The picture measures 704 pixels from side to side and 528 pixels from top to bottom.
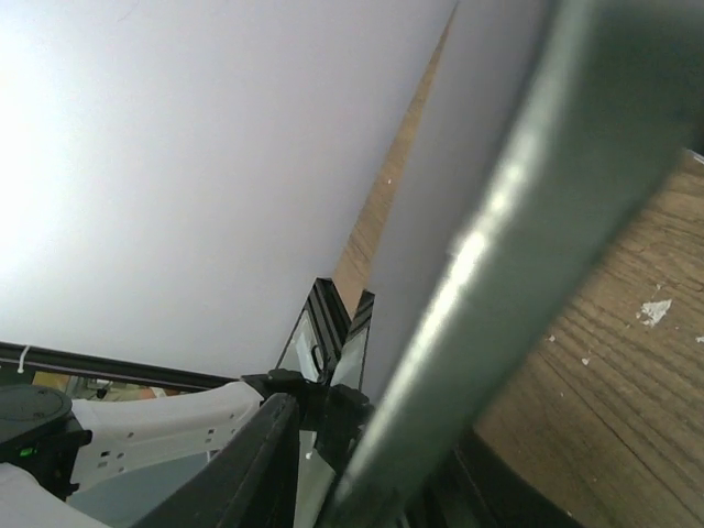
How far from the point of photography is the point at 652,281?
10.81 inches

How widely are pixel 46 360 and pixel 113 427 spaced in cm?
50.4

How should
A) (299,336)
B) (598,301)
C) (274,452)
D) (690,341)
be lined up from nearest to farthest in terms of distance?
(274,452)
(690,341)
(598,301)
(299,336)

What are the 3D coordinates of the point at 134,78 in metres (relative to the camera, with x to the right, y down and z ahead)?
(-0.309, -0.266, 0.610)

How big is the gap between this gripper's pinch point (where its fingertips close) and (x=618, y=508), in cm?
25.6

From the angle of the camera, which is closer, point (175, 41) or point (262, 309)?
point (175, 41)

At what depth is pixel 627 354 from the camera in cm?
27.7

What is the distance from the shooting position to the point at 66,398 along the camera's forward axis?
1.167ft

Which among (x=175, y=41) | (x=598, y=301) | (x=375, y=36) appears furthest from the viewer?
(x=375, y=36)

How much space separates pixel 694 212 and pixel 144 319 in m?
0.81

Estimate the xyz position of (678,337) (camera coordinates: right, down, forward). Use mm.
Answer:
(196, 44, 253)

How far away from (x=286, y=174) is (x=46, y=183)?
361 mm

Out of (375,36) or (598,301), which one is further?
(375,36)

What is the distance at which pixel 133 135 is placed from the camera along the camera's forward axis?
25.31 inches

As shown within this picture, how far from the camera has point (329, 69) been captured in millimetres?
673

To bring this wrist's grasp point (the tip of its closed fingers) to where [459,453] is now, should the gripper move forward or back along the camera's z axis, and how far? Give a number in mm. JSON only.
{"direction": "back", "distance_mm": 30}

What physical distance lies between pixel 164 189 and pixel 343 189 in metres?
0.30

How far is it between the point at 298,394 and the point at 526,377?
29.3 cm

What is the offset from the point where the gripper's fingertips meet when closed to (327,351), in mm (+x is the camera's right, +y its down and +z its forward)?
(-39, 109, 612)

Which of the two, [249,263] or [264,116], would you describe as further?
[249,263]

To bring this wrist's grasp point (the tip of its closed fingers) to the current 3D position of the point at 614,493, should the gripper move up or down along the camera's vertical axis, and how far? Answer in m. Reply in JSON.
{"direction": "down", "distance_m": 0.107}

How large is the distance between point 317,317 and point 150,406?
1.312 ft

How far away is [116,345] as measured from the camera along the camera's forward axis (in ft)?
2.62

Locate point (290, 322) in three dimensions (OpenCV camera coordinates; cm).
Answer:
(-12.1, 12.1, 88.3)

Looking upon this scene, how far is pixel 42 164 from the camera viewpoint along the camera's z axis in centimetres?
62.4

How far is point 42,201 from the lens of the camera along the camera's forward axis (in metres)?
0.65

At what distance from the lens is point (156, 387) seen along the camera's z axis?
2.694 feet
